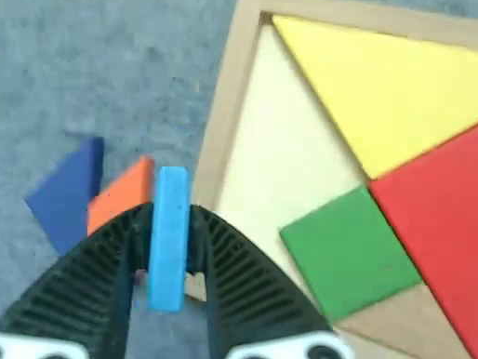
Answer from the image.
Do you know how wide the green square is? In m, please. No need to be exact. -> ~0.03 metres.
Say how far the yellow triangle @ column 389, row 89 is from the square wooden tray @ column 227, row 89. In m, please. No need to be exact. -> ~0.06 metres.
